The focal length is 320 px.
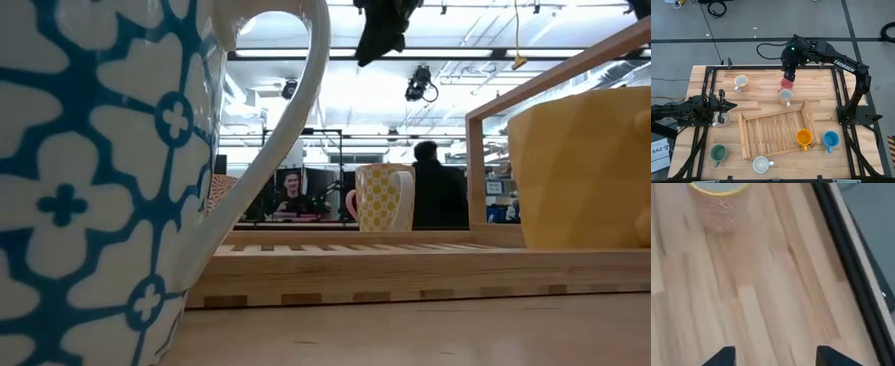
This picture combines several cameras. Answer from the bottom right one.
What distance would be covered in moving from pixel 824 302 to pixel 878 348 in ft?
0.316

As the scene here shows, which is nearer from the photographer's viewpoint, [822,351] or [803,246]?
[822,351]

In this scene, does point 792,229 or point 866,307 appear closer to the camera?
point 866,307

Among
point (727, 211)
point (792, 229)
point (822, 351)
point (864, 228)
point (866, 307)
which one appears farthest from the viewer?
point (864, 228)

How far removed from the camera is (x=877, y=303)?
44.7 centimetres

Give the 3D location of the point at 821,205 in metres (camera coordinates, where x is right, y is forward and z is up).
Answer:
(0.075, 0.508, 0.105)

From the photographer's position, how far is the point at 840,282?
0.466 metres

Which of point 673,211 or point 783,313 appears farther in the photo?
point 673,211

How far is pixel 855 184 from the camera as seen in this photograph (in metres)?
1.678

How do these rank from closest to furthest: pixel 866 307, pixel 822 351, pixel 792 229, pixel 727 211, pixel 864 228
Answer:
pixel 822 351, pixel 727 211, pixel 866 307, pixel 792 229, pixel 864 228

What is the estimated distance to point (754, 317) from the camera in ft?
1.402

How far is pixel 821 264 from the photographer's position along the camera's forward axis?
1.553 feet

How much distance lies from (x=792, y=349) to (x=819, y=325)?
52 millimetres

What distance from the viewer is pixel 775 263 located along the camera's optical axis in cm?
46.4

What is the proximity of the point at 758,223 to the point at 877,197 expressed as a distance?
4.396 ft

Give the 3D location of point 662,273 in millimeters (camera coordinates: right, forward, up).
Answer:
(-155, 433, 1)

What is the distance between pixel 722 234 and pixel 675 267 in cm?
8.5

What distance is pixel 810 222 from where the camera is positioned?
1.637ft

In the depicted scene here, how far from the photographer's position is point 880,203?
1.654 meters

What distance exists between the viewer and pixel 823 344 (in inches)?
16.83

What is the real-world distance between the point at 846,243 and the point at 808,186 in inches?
4.61

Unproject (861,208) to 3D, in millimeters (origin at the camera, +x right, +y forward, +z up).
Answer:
(434, 1626, 321)

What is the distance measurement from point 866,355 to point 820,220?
0.213 meters
